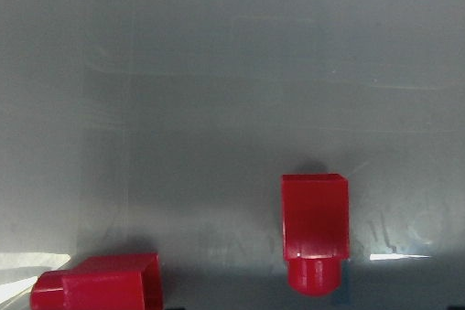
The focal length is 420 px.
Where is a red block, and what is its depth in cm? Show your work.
Pixel: (316, 241)
Edges: (315, 175), (315, 295)
Apparent span = 295 - 175 = 120 px
True span ≈ 5.8 cm
Depth = focal length * true span / apparent span = 420 * 5.8 / 120 = 20.3 cm
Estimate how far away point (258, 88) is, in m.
0.23
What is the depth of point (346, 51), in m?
0.23
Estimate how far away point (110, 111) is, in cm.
22.7
